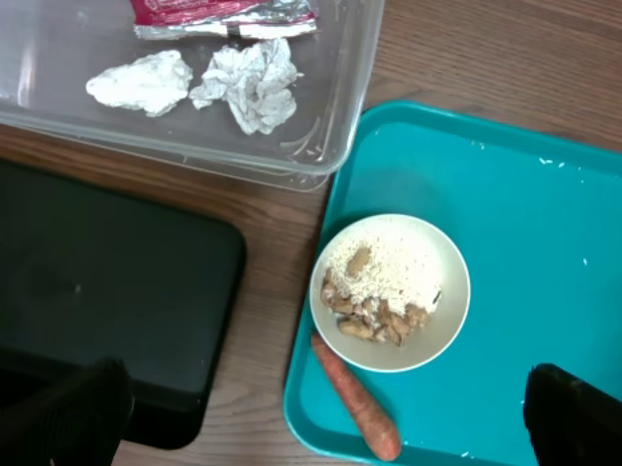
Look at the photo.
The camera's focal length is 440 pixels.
If a tool sweeps the red-and-silver foil wrapper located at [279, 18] leftward in the camera image, does the red-and-silver foil wrapper get closer to the orange carrot?

no

If I stand where the camera is, which way do I move my hand to go from the red-and-silver foil wrapper to the orange carrot, left or right?

right

Using top-left origin pixel coordinates, which of the orange carrot or the red-and-silver foil wrapper has the maximum vertical coordinate?

the orange carrot

